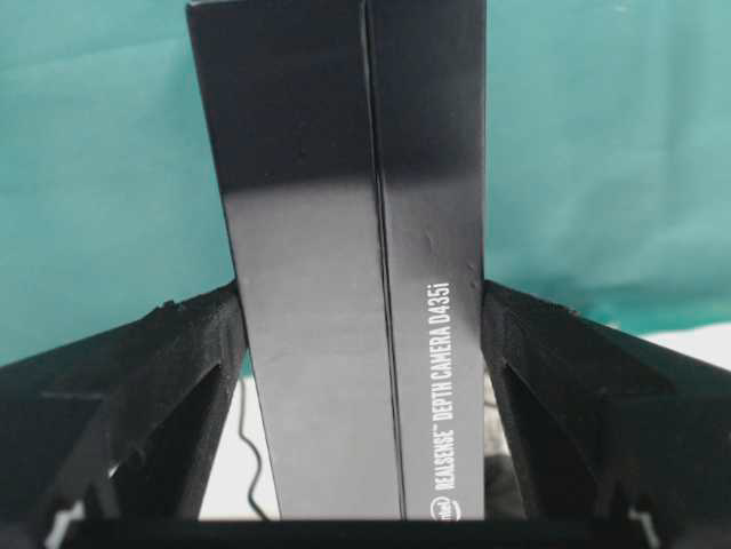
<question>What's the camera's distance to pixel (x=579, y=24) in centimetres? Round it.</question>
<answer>40 centimeters</answer>
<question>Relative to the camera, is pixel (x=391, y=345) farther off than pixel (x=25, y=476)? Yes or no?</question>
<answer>yes</answer>
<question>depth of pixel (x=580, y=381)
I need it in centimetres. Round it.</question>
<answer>10 centimeters</answer>
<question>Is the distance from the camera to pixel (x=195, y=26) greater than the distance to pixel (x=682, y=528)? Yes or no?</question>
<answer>yes</answer>
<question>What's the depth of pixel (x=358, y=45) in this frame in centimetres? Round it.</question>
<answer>13 centimeters</answer>
